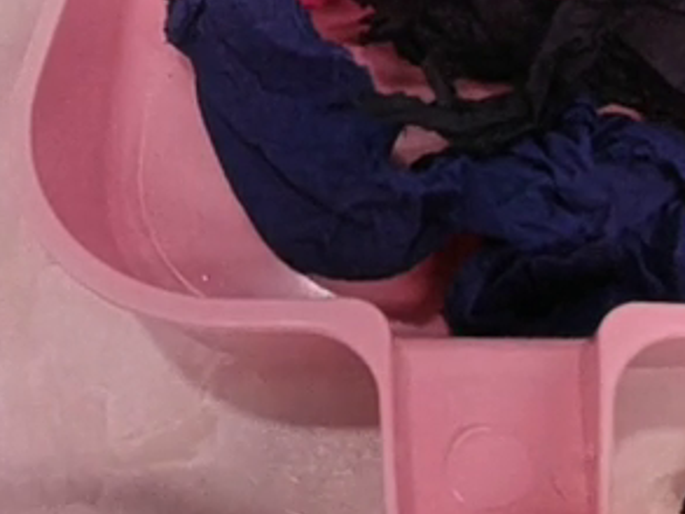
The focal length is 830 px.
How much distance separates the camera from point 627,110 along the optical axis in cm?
12.3

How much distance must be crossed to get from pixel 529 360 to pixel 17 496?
0.314ft

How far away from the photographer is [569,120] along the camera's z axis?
113 mm

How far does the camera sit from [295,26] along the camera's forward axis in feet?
0.394

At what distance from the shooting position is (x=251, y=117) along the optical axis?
0.122 metres

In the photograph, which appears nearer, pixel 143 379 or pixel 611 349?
pixel 611 349

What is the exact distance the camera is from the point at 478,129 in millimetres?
111

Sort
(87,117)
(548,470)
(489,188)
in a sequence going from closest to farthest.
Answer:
(548,470) < (489,188) < (87,117)

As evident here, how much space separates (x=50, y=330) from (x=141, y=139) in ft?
0.124

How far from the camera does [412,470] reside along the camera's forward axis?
3.39 inches

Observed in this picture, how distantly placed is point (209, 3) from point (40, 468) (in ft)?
0.271

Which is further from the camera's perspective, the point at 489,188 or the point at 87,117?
the point at 87,117

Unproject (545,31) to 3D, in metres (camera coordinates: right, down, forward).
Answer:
(0.029, -0.033, 0.115)

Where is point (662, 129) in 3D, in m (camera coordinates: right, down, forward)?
(0.047, -0.019, 0.114)

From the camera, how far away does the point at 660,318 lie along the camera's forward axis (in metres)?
0.086

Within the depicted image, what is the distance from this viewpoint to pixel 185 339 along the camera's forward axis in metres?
0.139

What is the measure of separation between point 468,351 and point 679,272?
0.041 meters

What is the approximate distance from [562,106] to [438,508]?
0.198 ft

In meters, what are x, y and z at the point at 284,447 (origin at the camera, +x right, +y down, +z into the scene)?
(-0.010, 0.031, 0.131)

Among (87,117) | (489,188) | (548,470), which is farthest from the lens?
(87,117)

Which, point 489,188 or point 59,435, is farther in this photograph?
point 59,435

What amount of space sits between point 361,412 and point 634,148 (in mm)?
59

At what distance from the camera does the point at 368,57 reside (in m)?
0.132
